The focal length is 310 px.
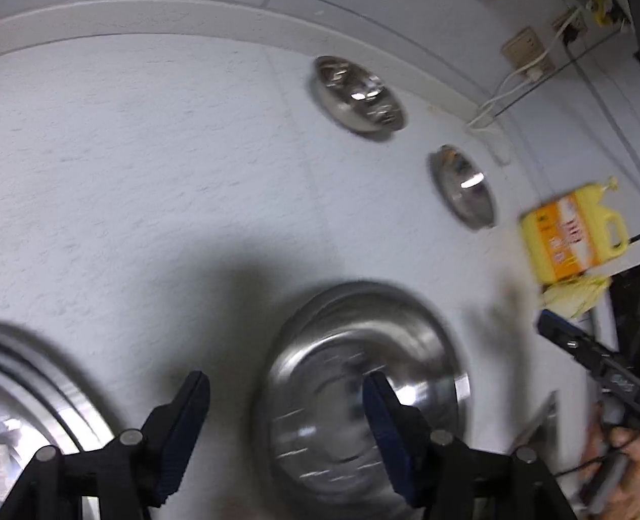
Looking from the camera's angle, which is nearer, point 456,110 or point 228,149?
point 228,149

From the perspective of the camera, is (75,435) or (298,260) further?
(298,260)

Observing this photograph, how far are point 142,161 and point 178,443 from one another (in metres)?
0.227

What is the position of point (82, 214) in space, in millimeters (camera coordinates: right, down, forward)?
(-174, -39, 182)

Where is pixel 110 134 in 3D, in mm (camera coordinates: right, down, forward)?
(-178, -117, 213)

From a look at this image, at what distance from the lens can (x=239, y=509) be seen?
0.162 metres

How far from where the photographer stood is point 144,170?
21.9 cm

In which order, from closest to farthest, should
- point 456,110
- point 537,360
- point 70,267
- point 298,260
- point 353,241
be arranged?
point 70,267 < point 298,260 < point 353,241 < point 537,360 < point 456,110

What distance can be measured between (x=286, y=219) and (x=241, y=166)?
6.4 centimetres

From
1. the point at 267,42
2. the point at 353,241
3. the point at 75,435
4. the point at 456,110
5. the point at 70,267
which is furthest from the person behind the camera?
the point at 456,110

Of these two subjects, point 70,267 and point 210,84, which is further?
point 210,84

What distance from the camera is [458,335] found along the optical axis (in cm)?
33.4

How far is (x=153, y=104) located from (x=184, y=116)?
3.6 centimetres

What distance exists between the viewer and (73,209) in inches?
7.04

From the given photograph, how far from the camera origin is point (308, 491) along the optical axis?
0.180m

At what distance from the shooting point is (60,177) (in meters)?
0.180

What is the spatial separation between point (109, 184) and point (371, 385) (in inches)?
9.10

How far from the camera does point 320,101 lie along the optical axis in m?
0.328

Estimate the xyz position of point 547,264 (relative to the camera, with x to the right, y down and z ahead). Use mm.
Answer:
(438, -6, 486)

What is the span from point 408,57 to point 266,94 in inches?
11.43

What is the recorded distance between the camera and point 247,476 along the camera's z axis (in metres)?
0.176

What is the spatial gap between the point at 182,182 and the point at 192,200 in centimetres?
1.9

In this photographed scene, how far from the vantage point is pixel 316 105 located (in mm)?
352
